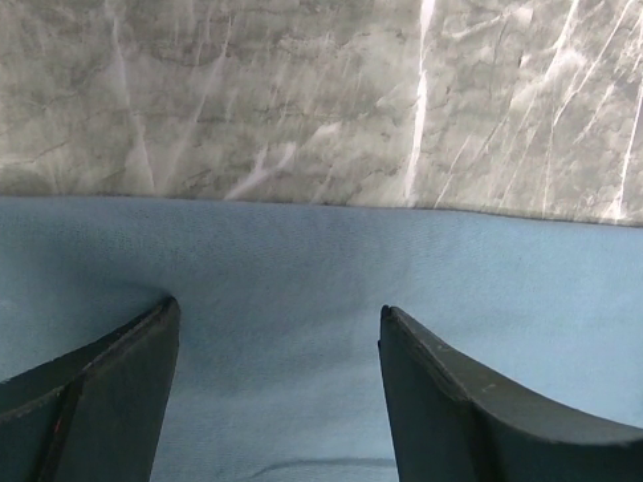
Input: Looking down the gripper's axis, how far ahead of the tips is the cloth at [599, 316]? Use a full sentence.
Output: Ignoring sideways offset, the cloth is ahead of the fingertips along the gripper's pointing direction by 5.2 centimetres.
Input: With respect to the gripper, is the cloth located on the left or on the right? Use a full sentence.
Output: Relative to my fingers, the cloth is on my right.
